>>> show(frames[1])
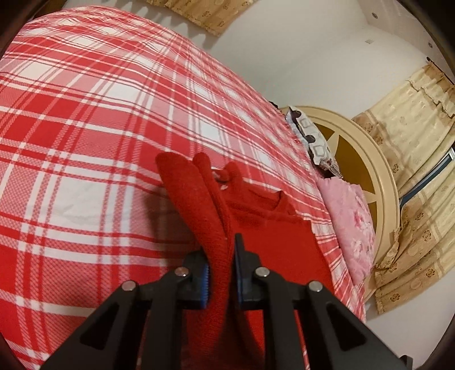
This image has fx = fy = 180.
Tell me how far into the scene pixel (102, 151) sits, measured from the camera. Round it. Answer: Approx. 13 centimetres
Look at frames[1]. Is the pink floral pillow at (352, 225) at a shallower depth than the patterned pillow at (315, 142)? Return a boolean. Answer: True
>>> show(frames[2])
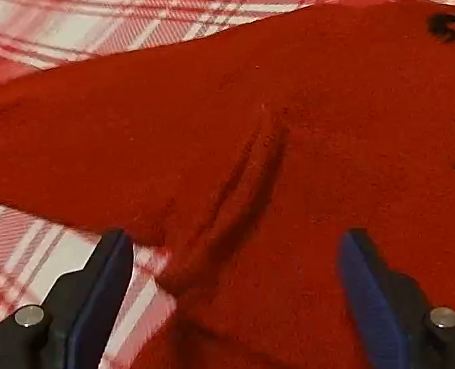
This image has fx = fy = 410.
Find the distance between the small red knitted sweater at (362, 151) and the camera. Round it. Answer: Approx. 18 centimetres
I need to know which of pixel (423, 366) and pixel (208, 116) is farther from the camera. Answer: Pixel (208, 116)
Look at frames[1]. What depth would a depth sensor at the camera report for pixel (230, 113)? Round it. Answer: Approx. 41 centimetres
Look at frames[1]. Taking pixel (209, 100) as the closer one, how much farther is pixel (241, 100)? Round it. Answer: Approx. 21 centimetres
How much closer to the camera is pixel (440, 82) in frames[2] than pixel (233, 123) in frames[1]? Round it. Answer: 20 centimetres
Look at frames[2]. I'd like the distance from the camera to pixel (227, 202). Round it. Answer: Approx. 19 centimetres
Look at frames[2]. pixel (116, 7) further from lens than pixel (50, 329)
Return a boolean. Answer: True
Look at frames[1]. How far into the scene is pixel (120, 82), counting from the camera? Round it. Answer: Approx. 19 centimetres
